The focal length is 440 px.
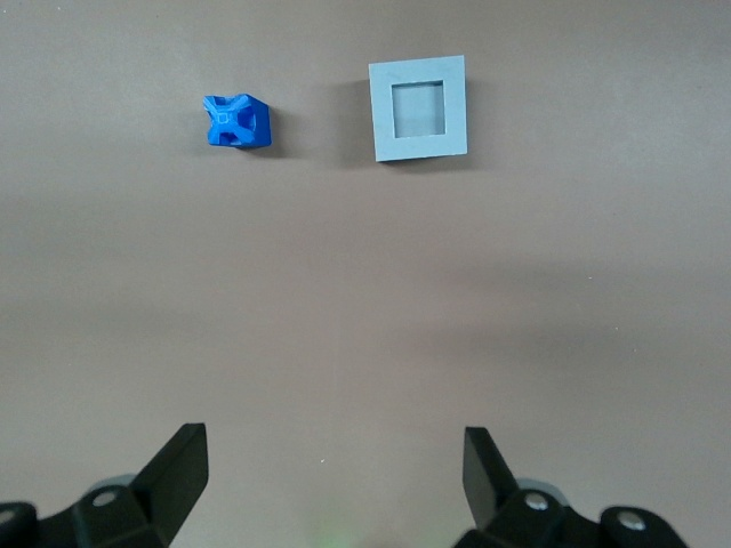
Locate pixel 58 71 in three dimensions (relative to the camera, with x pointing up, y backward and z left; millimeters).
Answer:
(227, -485, 347)

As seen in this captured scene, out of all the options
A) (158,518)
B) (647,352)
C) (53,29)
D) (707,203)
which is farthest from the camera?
(647,352)

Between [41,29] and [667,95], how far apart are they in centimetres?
69.6

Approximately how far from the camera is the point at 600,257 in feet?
1.764

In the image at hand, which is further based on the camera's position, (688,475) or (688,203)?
(688,475)

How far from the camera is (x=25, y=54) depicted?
48.1 cm

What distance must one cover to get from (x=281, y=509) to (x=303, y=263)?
366 millimetres

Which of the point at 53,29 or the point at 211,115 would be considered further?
the point at 53,29

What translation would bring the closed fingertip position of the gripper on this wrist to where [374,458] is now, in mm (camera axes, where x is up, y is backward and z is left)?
(-201, -452, -14)

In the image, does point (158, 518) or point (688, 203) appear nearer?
point (158, 518)

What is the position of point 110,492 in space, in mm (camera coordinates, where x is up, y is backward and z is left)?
(-49, -98, 59)

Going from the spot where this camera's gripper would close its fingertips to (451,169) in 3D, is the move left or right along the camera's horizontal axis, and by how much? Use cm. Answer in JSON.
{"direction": "right", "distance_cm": 10.4}

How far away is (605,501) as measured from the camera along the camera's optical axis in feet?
2.049

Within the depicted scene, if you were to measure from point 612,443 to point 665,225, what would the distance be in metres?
0.303

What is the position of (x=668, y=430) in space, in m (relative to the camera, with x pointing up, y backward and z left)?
(-0.214, -0.596, -0.408)

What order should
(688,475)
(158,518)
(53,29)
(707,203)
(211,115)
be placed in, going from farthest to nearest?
(688,475) → (707,203) → (53,29) → (211,115) → (158,518)

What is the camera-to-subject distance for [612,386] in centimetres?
58.0

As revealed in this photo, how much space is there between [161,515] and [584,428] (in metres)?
0.613

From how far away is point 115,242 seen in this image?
0.533 metres

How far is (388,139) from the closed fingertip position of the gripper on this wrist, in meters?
0.331

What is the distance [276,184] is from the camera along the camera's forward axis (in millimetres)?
517

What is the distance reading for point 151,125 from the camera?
50.0 cm

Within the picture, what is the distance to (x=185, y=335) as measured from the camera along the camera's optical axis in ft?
1.845

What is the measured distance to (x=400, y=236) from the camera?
1.745ft

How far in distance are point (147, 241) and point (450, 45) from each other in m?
0.420

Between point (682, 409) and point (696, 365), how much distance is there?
0.211 feet

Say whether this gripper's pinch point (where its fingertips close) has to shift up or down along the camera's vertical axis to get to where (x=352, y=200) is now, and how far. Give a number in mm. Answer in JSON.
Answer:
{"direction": "up", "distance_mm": 141}
